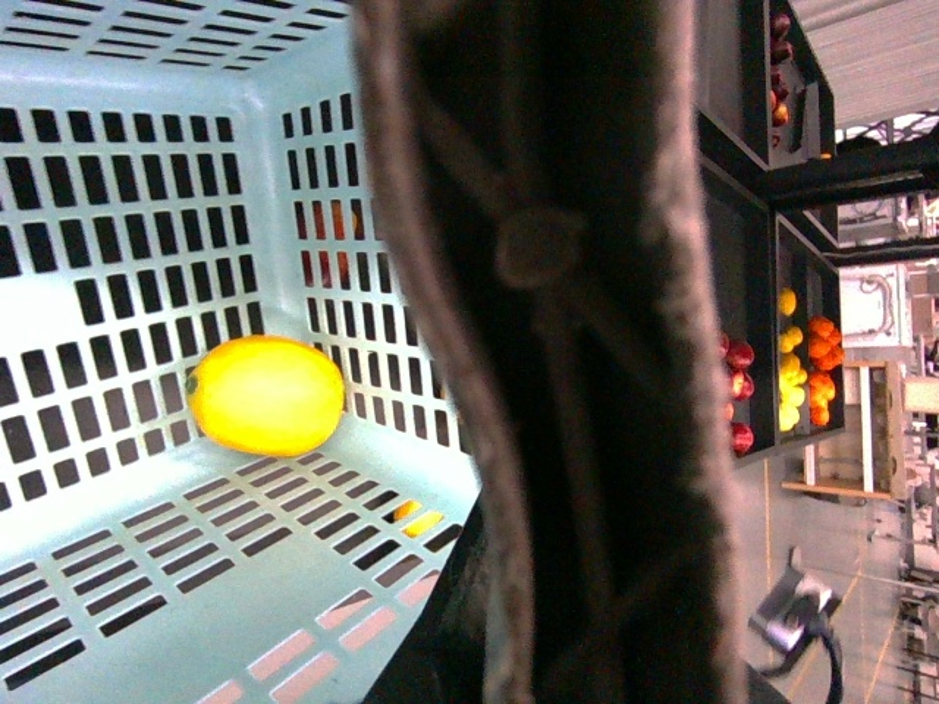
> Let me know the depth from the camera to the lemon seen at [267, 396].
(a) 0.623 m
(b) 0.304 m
b
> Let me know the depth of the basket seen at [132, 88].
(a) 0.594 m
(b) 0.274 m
b
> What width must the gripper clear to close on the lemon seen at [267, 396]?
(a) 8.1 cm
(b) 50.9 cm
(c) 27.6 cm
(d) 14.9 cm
a
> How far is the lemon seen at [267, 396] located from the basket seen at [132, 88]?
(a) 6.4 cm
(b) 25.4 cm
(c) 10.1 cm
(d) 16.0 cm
d
